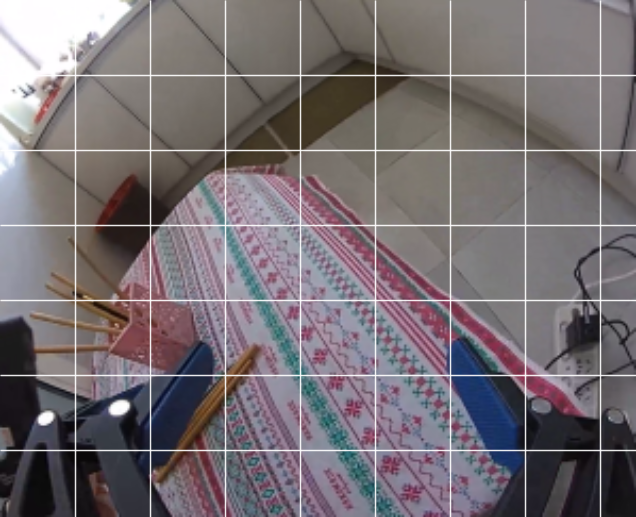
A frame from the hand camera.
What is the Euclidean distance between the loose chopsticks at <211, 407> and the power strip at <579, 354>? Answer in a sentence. Taking depth into account, the loose chopsticks at <211, 407> and the power strip at <579, 354> are 48.4 cm apart.
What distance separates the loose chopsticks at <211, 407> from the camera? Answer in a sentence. The camera is separated from the loose chopsticks at <211, 407> by 28.3 cm.
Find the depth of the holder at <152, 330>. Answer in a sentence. The z-distance from the camera to the holder at <152, 330> is 29.8 cm.
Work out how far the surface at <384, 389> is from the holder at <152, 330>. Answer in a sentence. Between the surface at <384, 389> and the holder at <152, 330>, the distance is 25.3 cm.
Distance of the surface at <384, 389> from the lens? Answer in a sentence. From the viewpoint of this photo, the surface at <384, 389> is 21.3 cm away.
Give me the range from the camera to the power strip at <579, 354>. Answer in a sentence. The scene depth at the power strip at <579, 354> is 29.1 cm.
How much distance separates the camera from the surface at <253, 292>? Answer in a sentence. The z-distance from the camera to the surface at <253, 292> is 34.1 cm.
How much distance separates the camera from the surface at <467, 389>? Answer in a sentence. The range from the camera to the surface at <467, 389> is 8.6 cm.
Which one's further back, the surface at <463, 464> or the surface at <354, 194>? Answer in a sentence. Checking the surface at <463, 464> against the surface at <354, 194>, the farther from the camera turns out to be the surface at <354, 194>.
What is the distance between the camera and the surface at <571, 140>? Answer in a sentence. The estimated depth of the surface at <571, 140> from the camera is 37.5 cm.
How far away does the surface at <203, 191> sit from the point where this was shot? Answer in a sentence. The distance from the camera to the surface at <203, 191> comes out to 53.4 cm.
